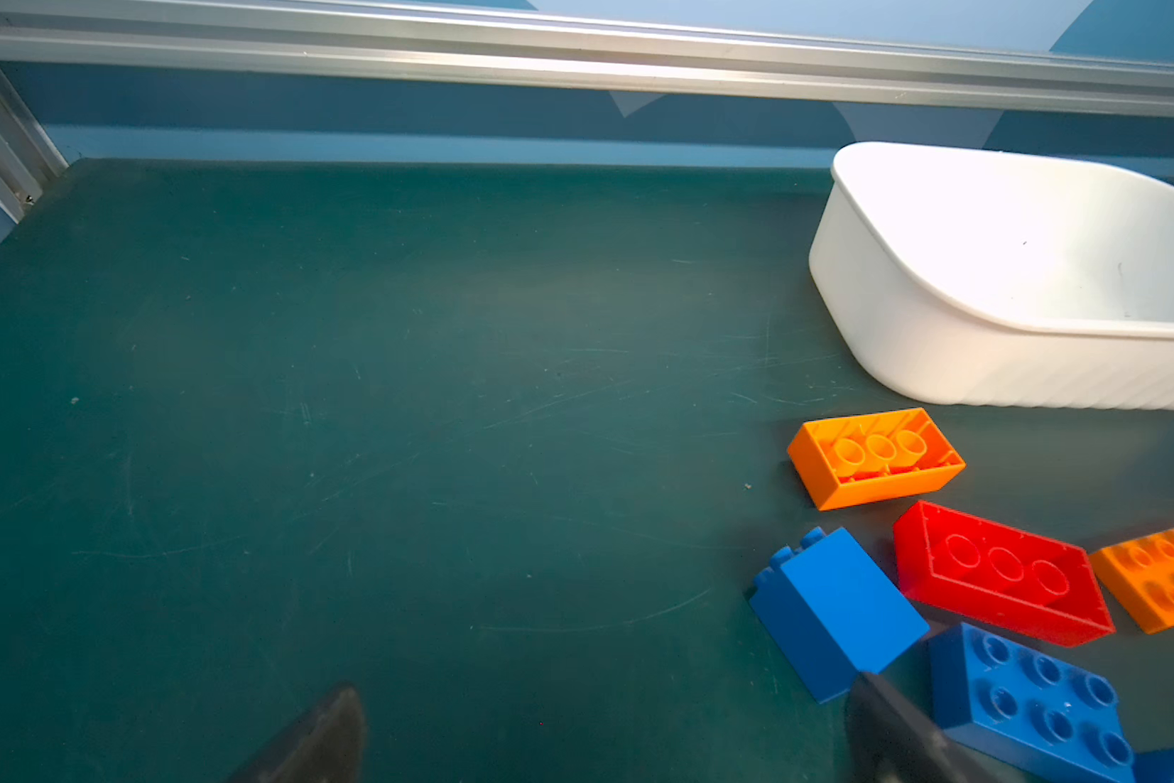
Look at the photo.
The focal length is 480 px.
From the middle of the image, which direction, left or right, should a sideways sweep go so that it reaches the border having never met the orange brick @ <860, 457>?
left

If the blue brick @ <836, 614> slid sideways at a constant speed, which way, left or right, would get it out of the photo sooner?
right

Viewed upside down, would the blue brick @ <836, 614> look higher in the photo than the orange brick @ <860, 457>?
yes

